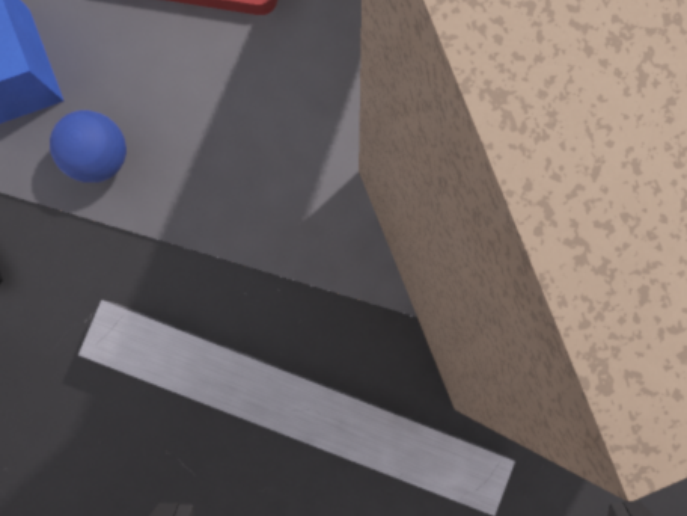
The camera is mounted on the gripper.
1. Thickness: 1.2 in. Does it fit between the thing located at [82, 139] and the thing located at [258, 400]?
Yes
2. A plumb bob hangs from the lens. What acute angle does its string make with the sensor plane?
82 degrees
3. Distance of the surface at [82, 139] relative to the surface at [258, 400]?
4.7 in
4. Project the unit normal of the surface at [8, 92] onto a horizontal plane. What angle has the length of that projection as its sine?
90 degrees
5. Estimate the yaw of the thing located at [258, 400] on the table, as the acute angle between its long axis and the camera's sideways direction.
22 degrees
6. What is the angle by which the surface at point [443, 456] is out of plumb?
90 degrees
